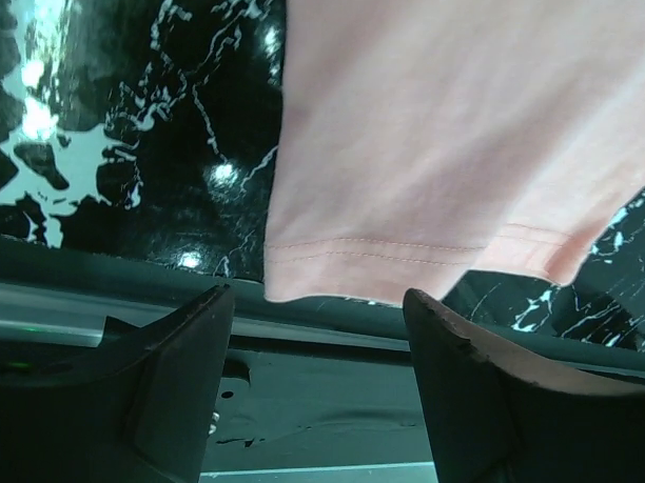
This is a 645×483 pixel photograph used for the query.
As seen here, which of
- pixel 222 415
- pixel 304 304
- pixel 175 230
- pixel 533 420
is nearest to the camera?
pixel 533 420

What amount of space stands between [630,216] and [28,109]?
0.270 metres

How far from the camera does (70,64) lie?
111mm

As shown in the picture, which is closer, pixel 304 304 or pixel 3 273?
pixel 3 273

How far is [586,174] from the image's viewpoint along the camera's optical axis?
0.186m

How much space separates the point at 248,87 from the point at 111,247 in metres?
0.077

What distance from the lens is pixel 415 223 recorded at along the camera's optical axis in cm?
17.9

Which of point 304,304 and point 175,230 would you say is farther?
point 304,304

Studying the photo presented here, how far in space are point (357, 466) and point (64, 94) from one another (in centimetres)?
31.9

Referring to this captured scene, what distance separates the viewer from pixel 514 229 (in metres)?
0.196

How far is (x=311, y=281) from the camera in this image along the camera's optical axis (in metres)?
0.179

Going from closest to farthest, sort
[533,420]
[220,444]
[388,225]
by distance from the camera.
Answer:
1. [533,420]
2. [388,225]
3. [220,444]

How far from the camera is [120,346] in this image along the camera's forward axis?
0.285 ft

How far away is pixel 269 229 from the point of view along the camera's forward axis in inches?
6.28

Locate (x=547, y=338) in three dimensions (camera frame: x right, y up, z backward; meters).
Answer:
(0.155, -0.067, -0.279)

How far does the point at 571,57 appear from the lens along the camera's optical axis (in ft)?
0.488

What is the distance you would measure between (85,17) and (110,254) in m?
0.079

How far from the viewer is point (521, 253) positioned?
207 mm

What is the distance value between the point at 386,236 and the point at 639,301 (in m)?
0.220

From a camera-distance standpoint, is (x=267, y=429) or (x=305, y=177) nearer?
(x=305, y=177)

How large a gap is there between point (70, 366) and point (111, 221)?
3.14 inches

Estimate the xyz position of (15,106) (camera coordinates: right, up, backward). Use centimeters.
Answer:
(-8.6, 3.8, -11.4)

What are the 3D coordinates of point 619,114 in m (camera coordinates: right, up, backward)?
(0.124, 0.053, -0.169)
